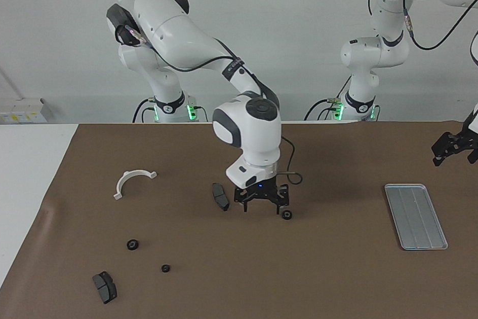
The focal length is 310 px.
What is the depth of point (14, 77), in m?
1.730
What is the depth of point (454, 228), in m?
0.982
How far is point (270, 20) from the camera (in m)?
1.548
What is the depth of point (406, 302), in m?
0.844
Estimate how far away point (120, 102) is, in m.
1.914
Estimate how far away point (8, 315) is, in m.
0.805
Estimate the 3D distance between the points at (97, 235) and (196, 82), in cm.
116.5
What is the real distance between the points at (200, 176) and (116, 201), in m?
0.279
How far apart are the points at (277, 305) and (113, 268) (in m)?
0.475
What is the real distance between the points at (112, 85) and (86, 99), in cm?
21.1
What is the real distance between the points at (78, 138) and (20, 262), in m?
0.487
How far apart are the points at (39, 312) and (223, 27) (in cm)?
139.8
